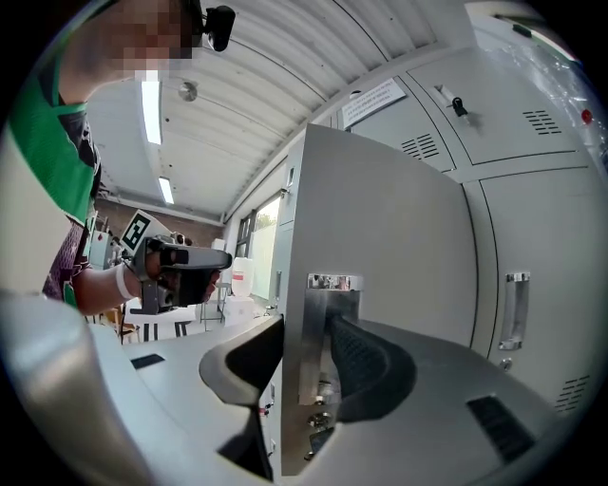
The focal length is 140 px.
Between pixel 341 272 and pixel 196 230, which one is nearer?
pixel 341 272

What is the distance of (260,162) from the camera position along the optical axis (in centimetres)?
213.2

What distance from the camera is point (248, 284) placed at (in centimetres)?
166.6

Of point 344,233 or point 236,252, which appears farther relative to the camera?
point 236,252

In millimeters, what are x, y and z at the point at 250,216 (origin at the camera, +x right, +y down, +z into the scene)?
(-1433, -742, 3454)

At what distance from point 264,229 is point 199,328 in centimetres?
234.2

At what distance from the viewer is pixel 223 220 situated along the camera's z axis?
4.242m

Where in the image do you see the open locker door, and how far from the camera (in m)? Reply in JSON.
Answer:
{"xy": [380, 218], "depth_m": 0.106}

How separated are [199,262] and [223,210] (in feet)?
15.518

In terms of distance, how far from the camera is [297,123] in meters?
1.427

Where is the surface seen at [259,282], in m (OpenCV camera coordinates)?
(-0.856, 0.660, 2.497)

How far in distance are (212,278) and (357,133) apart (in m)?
0.505

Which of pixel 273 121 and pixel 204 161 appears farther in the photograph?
pixel 204 161

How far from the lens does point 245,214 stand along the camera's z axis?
3667 millimetres

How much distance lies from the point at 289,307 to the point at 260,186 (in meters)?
2.652

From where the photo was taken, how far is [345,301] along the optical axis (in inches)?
3.84

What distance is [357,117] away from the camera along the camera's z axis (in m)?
0.345

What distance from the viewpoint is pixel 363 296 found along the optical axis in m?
0.099
